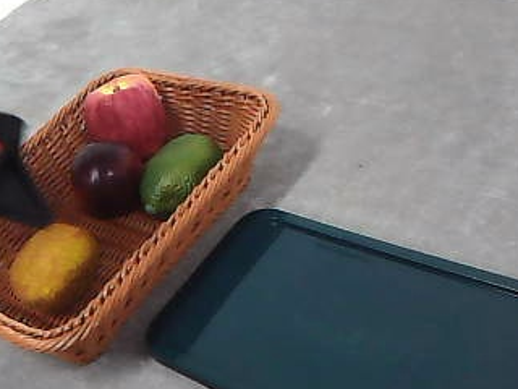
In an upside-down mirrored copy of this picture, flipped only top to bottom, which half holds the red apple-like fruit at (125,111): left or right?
Left

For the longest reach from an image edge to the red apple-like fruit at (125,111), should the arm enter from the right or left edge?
Right

